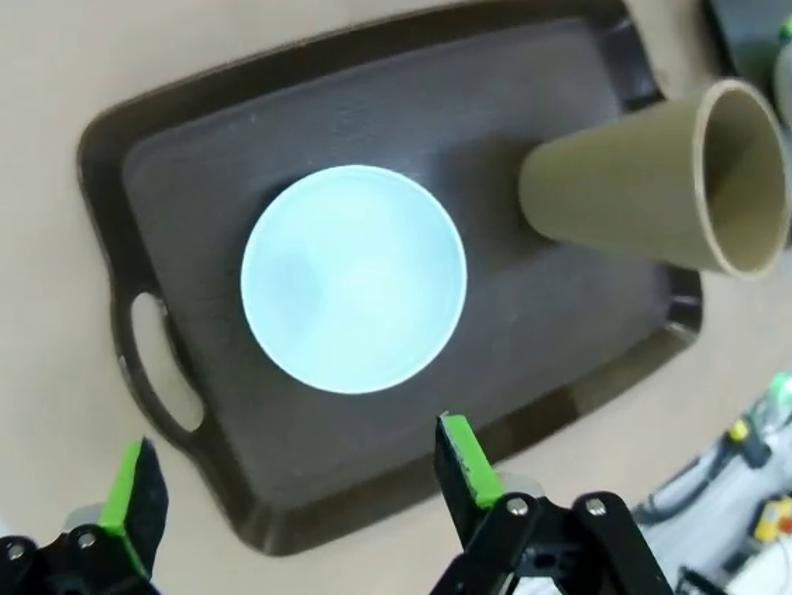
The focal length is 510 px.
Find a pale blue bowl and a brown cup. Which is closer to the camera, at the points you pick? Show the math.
Pale blue bowl: at (355, 264), depth ≈ 27.8 cm
Brown cup: at (681, 182), depth ≈ 17.2 cm
Compare the depths: 17.2 < 27.8
Answer: brown cup
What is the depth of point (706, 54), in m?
0.358
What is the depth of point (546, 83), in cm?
32.1
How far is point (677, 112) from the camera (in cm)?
17.9
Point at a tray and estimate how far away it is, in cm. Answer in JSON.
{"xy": [440, 95], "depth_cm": 30.6}
